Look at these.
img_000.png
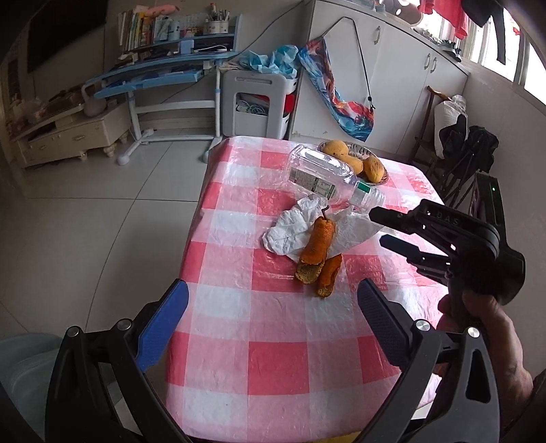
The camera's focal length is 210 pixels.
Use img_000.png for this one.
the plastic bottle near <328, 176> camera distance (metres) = 0.28
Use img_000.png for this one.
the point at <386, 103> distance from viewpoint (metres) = 1.01
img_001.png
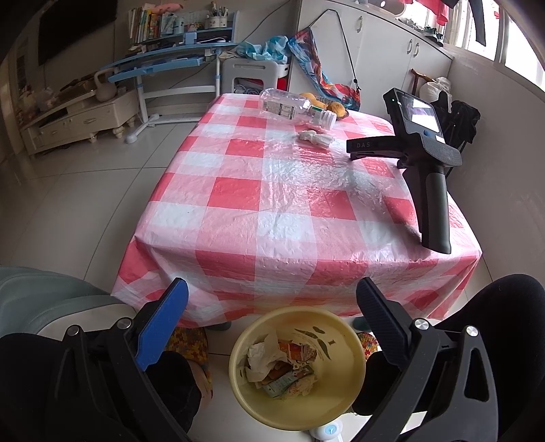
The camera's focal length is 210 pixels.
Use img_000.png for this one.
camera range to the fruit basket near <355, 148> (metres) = 0.43
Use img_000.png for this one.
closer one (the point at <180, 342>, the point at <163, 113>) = point at <180, 342>
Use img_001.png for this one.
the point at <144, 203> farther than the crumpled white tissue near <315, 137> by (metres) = 0.45
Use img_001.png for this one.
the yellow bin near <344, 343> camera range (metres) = 0.31
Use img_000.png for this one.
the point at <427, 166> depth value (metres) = 1.19
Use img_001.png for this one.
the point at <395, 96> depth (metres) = 0.20
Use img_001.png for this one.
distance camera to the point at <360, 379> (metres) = 0.27
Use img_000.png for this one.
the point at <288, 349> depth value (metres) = 0.17
